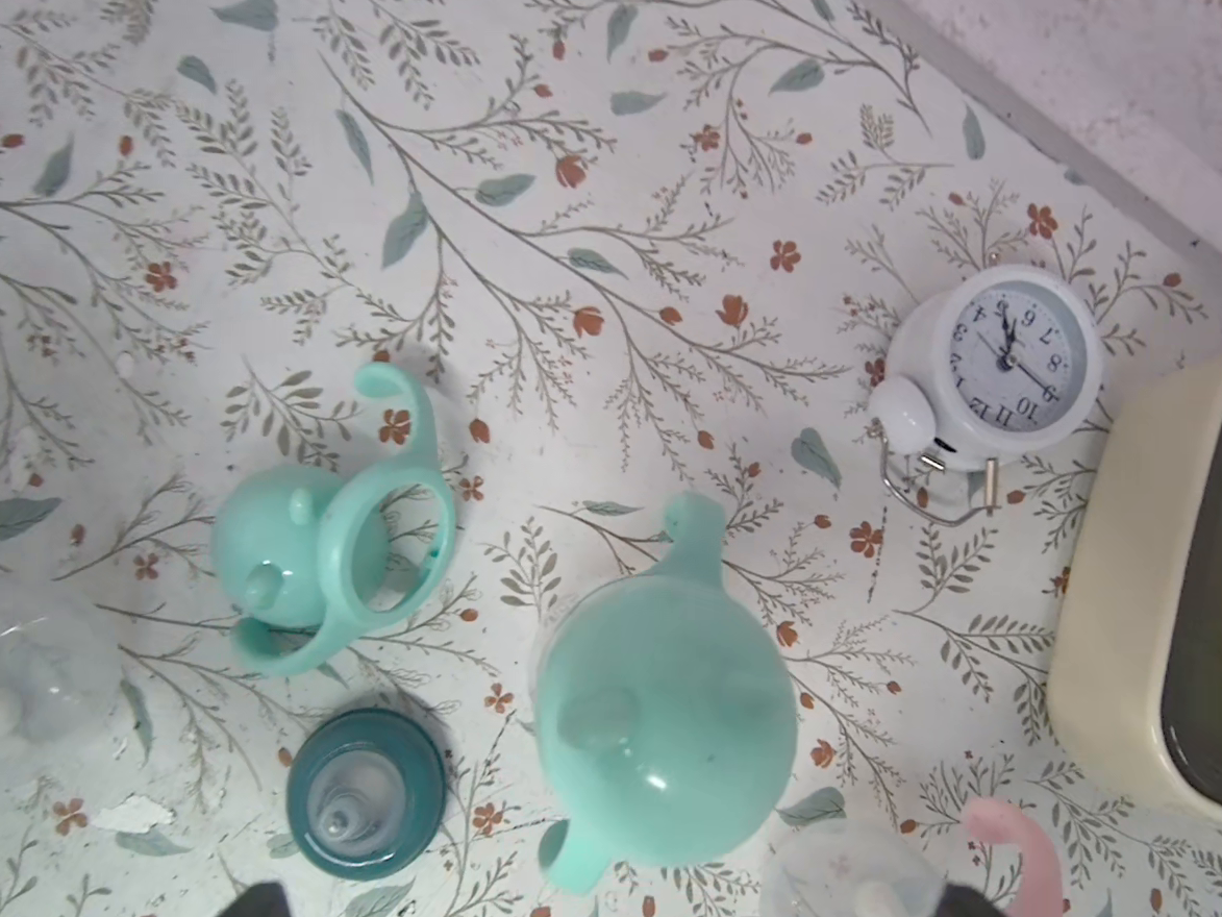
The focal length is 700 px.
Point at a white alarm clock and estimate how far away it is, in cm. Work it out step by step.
Pixel: (992, 360)
Edge pixels: (881, 424), (1094, 320)
Size in the image = √((1094 − 881)² + (424 − 320)²) = 237 px
Physical size ≈ 10.6 cm
Depth = focal length × physical size / size in the image = 700 × 10.6 / 237 = 31.3 cm
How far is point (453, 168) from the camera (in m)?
0.354
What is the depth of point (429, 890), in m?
0.316
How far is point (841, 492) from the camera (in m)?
0.355
